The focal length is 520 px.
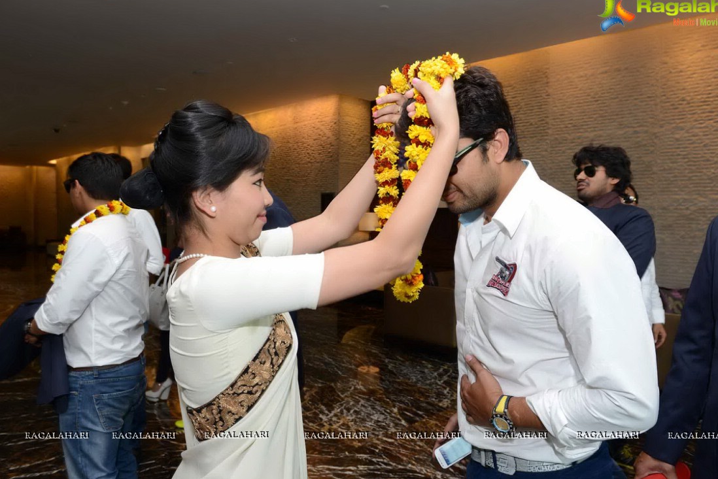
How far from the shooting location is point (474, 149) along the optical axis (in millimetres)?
1461

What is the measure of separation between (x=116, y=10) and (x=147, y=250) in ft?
15.1

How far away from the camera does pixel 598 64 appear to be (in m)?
6.88

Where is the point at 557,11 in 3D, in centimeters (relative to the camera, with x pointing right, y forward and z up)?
(224, 586, 258)

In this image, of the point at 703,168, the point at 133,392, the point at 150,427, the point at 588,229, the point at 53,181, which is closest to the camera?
the point at 588,229

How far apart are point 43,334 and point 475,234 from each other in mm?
2039

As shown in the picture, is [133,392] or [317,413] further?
[317,413]

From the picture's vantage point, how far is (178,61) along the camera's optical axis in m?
8.20

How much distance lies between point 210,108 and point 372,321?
699 centimetres

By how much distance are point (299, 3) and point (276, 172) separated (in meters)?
6.84

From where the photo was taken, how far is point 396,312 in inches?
257

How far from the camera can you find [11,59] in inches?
318

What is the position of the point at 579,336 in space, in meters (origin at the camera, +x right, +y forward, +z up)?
(0.52, 1.21, -0.23)

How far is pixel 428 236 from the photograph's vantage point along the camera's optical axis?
8.78 meters

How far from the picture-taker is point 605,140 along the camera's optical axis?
6811 mm

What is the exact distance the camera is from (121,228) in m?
2.49

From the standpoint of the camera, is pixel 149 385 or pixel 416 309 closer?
pixel 149 385

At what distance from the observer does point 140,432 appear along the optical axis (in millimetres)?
3207

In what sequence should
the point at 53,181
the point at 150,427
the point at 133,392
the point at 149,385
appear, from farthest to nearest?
1. the point at 53,181
2. the point at 149,385
3. the point at 150,427
4. the point at 133,392

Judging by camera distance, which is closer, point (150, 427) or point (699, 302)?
point (699, 302)

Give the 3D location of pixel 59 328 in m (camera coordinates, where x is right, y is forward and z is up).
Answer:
(-1.35, 2.38, -0.40)

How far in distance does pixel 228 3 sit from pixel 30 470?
4.81 metres

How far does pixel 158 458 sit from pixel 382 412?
1.76 m
